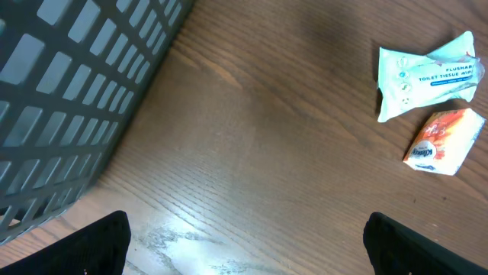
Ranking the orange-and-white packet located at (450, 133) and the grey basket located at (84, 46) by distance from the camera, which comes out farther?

orange-and-white packet

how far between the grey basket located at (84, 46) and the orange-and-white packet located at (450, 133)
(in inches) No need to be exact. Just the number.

14

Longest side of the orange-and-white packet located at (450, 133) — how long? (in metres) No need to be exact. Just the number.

0.08

